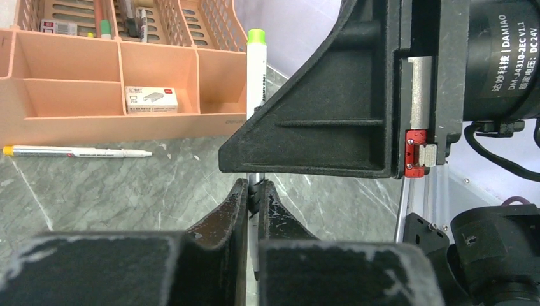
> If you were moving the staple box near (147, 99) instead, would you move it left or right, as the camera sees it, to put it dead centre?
right
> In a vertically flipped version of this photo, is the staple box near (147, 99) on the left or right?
left
